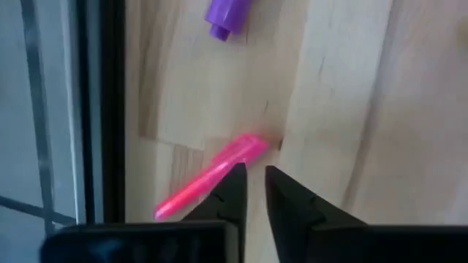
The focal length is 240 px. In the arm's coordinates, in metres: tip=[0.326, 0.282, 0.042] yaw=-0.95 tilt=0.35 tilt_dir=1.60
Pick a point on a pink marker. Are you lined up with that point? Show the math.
Pink marker: at (212, 174)
Spot straight below the gripper: (266, 161)
Error right in the picture ≈ -0.028 m
Error up in the picture ≈ -0.007 m
Picture right, in the arm's axes = (cos(yaw), sin(yaw)) = (cos(-0.95), sin(-0.95)) = (0.582, -0.813)
Picture up, in the arm's axes = (-sin(yaw), cos(yaw)) = (0.813, 0.582)
Move = error right · picture right + error up · picture up = -0.028 · (0.582, -0.813) + (-0.007) · (0.813, 0.582) = (-0.022, 0.019) m
Target = tip + move = (0.326, 0.282) + (-0.022, 0.019) = (0.304, 0.301) m
Distance to move = √((-0.022)² + 0.019²) = 0.029 m
Lined up (within 0.02 m)? 0.029 ≥ 0.02, so no
